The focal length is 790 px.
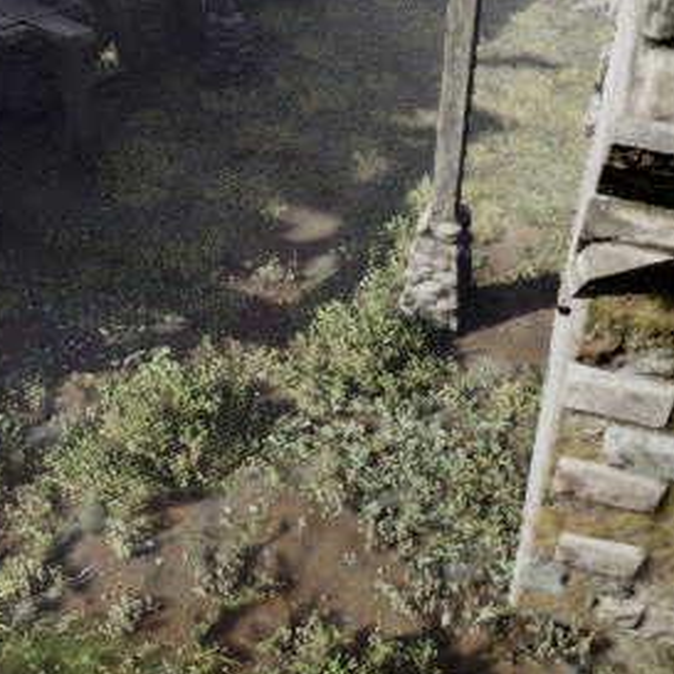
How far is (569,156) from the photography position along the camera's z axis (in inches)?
536

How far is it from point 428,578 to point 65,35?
868cm

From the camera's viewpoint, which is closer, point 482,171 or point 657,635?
point 657,635

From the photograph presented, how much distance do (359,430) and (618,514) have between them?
3695mm

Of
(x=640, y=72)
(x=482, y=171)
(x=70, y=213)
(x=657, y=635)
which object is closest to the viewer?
(x=640, y=72)

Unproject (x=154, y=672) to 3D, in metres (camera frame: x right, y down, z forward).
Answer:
(-1.41, 2.73, 6.92)

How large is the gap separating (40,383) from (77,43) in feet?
15.6

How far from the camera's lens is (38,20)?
11.6 metres

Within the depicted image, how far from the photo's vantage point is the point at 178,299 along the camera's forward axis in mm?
11244

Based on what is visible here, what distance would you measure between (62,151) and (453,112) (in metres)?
8.08

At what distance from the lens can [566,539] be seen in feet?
19.6

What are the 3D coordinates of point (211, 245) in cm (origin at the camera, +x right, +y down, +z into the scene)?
(-175, -137, 1218)

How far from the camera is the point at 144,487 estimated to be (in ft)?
27.5

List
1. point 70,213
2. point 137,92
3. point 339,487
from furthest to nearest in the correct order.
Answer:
point 137,92 → point 70,213 → point 339,487

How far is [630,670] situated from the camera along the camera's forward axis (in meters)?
6.35

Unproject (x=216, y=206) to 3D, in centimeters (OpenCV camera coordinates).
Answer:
(-180, -209, 1298)

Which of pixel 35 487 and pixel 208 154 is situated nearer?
pixel 35 487

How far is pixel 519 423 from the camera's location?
8613 mm

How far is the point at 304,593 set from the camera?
24.1ft

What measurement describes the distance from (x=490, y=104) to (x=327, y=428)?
9303 mm

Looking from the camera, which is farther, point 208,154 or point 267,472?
point 208,154

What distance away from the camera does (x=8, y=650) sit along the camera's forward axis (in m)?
7.21

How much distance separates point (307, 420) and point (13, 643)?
3316mm
